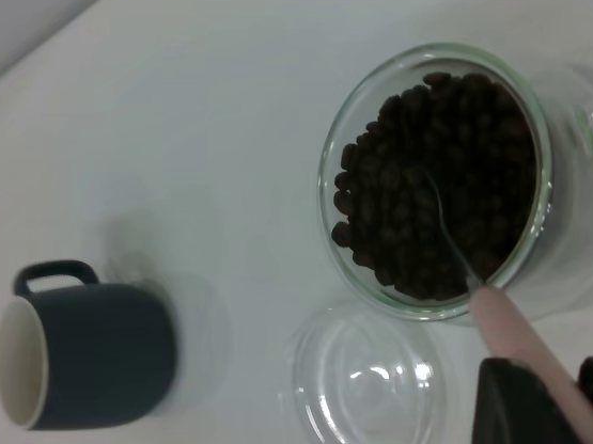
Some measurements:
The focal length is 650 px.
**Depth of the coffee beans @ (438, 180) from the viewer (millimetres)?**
217 mm.

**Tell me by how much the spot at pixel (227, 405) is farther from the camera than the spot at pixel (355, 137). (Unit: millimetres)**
148 mm.

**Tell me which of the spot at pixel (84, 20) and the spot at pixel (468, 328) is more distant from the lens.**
The spot at pixel (84, 20).

